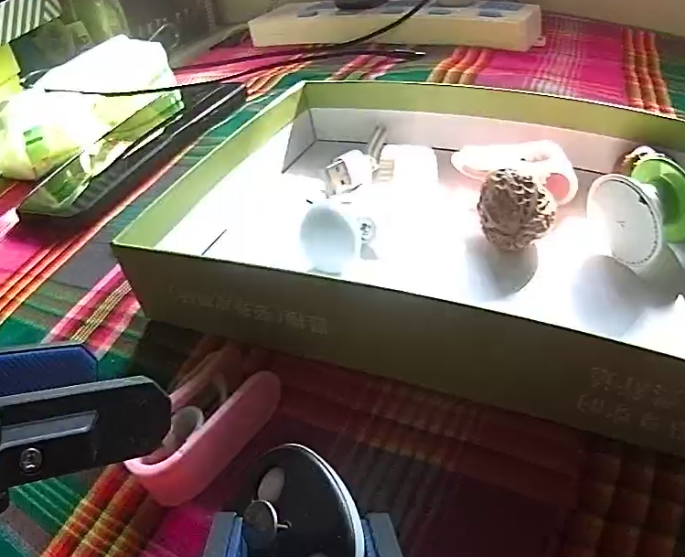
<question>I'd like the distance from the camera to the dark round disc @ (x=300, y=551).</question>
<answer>103 mm</answer>
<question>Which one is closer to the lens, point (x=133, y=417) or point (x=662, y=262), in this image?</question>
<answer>Point (x=133, y=417)</answer>
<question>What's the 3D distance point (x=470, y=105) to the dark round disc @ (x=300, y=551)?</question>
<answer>210 mm</answer>
